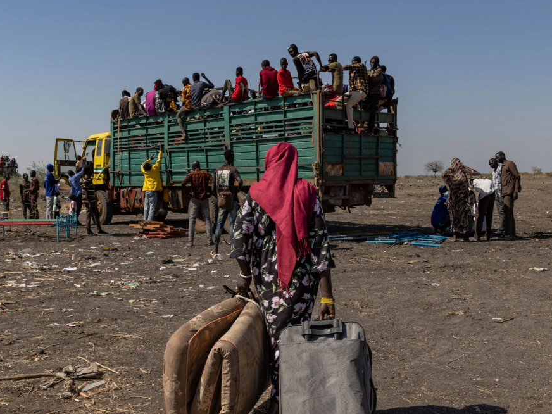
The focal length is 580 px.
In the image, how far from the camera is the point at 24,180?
16.5 m

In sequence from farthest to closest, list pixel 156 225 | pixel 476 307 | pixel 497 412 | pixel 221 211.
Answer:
pixel 156 225 → pixel 221 211 → pixel 476 307 → pixel 497 412

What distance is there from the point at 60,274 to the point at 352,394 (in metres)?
6.77

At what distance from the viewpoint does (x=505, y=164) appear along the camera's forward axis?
1170 centimetres

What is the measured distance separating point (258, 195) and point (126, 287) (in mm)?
4856

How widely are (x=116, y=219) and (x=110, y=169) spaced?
2.92 meters

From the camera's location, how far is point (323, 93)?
1053cm

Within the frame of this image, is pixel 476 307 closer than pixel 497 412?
No

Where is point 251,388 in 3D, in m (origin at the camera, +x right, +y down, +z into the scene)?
(-0.13, 0.96, 3.04)

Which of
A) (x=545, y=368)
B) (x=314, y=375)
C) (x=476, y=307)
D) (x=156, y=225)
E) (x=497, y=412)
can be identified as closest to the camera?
(x=314, y=375)

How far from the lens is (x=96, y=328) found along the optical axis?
217 inches

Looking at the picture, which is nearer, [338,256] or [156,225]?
[338,256]

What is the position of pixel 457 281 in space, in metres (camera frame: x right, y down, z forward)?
(2.38, 0.98, 7.80)

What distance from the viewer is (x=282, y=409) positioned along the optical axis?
279cm

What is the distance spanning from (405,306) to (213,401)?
12.6 feet

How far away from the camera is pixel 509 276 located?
26.4 feet

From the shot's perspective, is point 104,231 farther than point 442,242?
Yes

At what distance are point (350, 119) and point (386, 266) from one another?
347 cm

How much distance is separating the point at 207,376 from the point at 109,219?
12735 millimetres

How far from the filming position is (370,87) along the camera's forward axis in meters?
11.5

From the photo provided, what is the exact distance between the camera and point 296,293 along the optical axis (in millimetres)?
3164

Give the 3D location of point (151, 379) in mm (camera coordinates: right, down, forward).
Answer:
(-920, 1276, 4211)

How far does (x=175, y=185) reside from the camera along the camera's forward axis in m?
13.2
